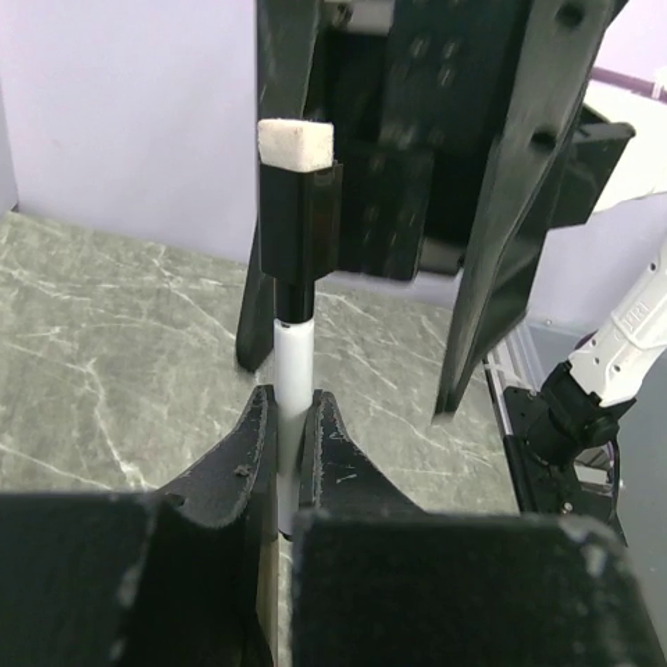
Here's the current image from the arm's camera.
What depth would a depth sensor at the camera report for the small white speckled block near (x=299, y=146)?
9.8 cm
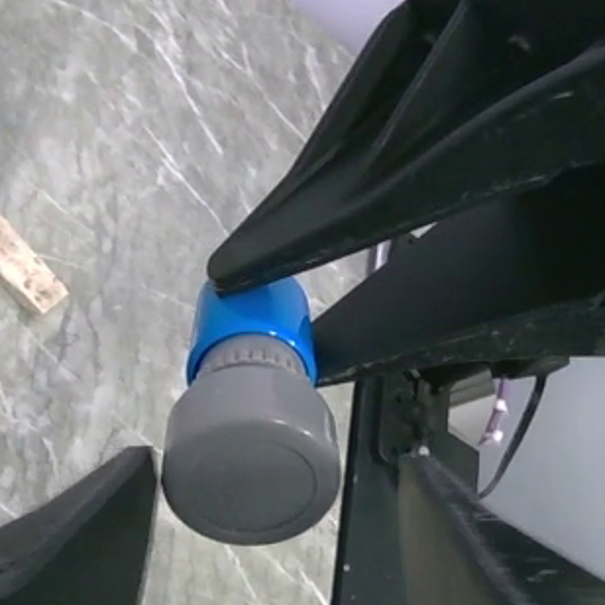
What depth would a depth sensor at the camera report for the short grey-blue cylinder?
13.3 cm
